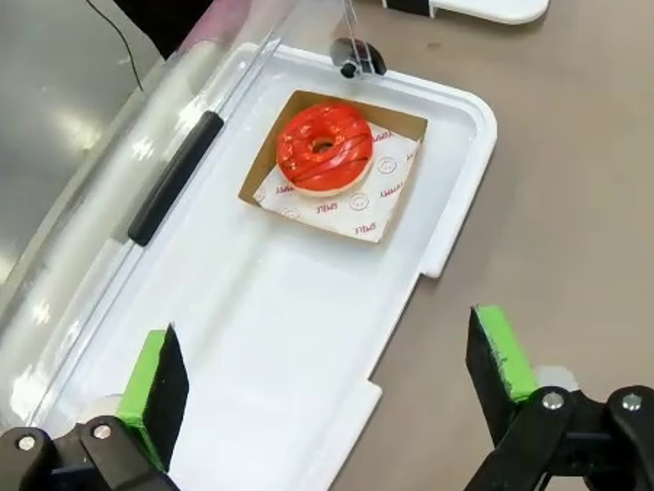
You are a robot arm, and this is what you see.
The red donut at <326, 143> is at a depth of 49 cm.
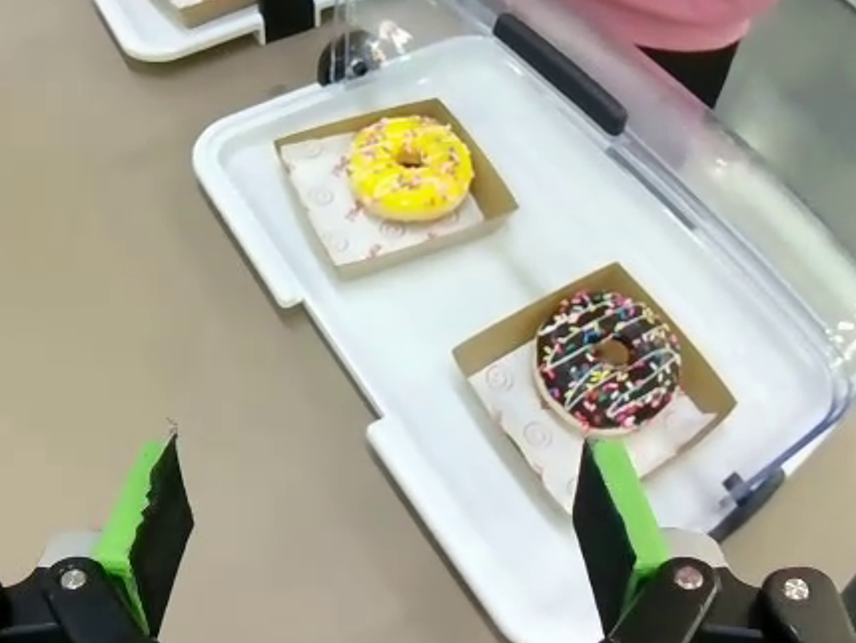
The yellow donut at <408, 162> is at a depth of 55 cm.
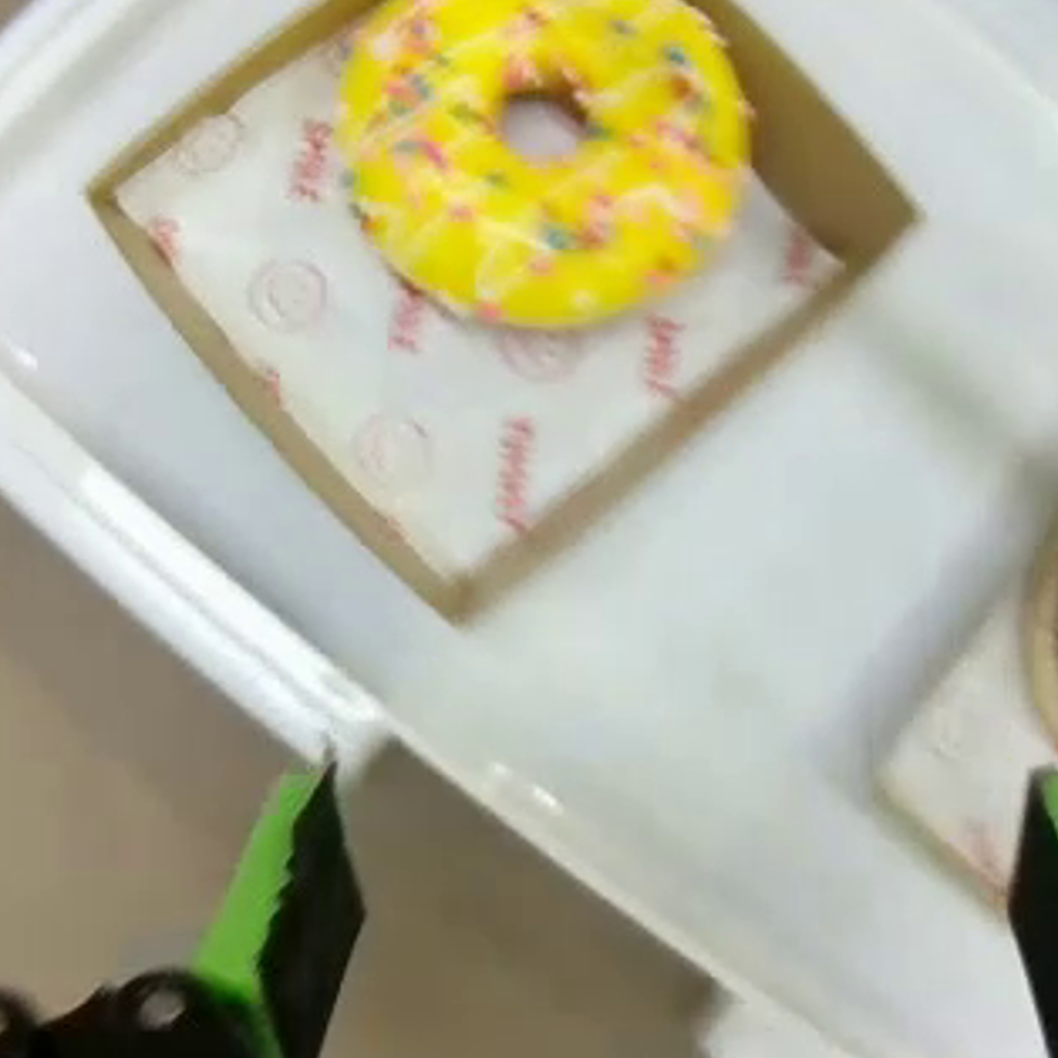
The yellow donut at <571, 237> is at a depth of 25 cm.
